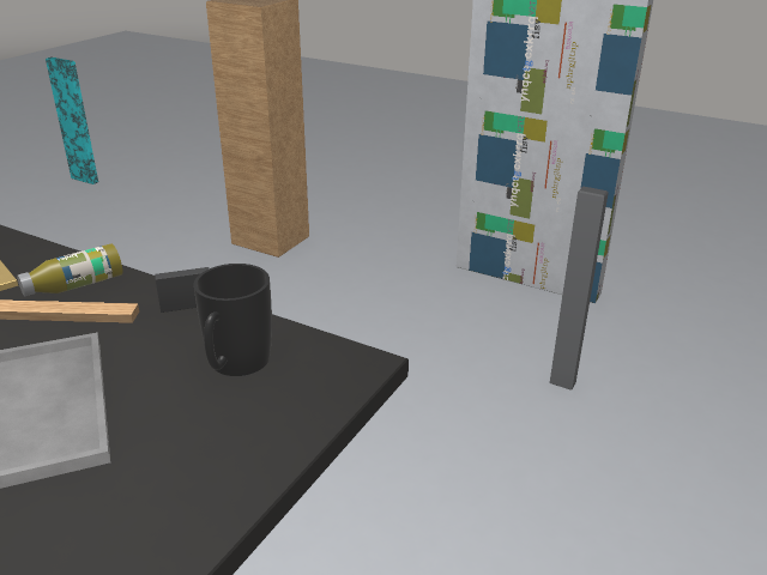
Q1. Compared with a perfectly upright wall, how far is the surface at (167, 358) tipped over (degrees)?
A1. 90

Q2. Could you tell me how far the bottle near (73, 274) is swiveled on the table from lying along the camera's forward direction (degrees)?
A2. 53

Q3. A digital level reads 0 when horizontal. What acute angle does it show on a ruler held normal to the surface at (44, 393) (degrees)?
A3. 90

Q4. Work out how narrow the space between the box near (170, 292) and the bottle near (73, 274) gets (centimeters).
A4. 10.0

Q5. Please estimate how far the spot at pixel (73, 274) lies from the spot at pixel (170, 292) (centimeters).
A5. 14.9

